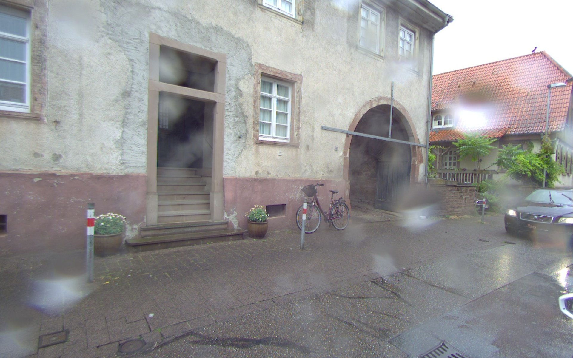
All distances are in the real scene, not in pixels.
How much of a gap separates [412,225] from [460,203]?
5080 millimetres

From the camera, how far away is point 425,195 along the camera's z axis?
11.2 metres

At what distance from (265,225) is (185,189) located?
2019mm

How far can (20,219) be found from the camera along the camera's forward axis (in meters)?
4.26

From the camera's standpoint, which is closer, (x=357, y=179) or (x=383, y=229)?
(x=383, y=229)

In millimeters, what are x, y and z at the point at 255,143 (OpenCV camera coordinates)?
(-761, -833, 6665)

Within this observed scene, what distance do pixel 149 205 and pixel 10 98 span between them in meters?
2.61

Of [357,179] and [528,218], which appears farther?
[357,179]

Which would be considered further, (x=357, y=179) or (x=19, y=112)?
(x=357, y=179)

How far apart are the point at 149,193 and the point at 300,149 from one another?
3.67 m

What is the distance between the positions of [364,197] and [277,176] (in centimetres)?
674

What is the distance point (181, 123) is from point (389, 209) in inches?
324

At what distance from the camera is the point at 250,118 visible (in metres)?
6.58

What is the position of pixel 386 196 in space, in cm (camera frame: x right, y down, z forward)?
(389, 59, 1168)

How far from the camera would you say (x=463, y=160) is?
19.2m

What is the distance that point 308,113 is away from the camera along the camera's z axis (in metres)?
7.60

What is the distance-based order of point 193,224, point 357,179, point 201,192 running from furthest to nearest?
point 357,179 → point 201,192 → point 193,224

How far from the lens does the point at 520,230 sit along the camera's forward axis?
8511 millimetres

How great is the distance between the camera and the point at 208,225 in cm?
598

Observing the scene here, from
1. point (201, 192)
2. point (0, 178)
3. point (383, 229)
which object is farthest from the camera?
point (383, 229)

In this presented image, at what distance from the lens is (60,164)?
4538 mm

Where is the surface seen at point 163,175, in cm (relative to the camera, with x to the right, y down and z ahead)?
(-289, -12, 680)

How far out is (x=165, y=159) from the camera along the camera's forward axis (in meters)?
7.28
